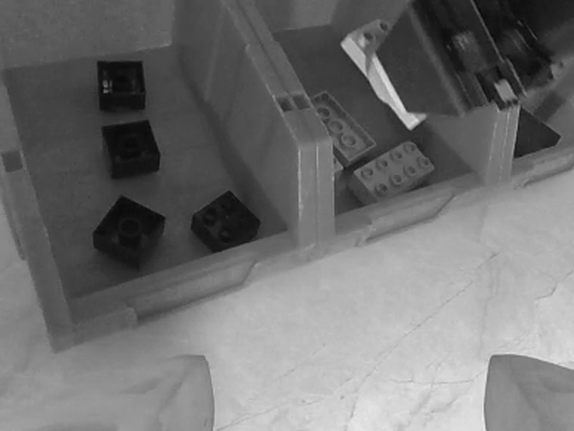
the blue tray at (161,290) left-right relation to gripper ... left
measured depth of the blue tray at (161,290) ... 313 millimeters
